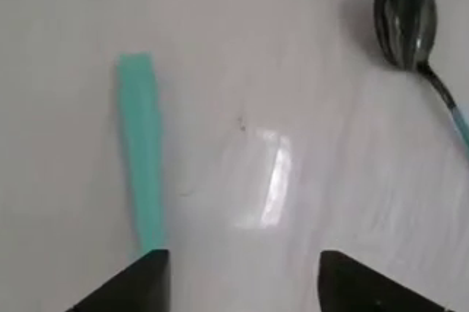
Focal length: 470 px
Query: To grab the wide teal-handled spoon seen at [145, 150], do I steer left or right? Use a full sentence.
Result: To bring the tool in line with the wide teal-handled spoon seen at [145, 150], nudge it left.
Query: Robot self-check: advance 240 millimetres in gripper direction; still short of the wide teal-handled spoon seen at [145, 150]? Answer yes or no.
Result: No
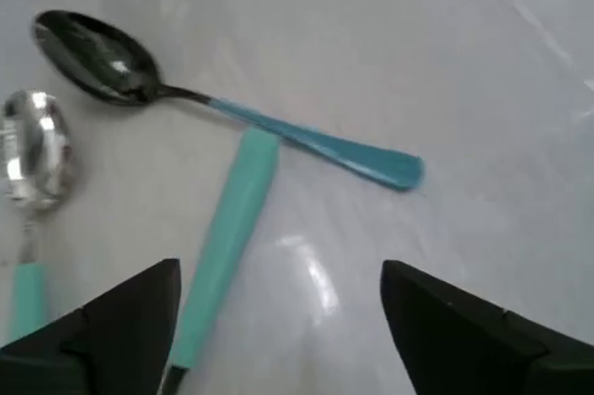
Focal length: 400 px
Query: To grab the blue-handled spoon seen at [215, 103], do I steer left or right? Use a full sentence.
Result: To bring the tool in line with the blue-handled spoon seen at [215, 103], nudge it left.
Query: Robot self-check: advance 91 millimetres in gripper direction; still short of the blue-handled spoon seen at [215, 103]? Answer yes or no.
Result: Yes
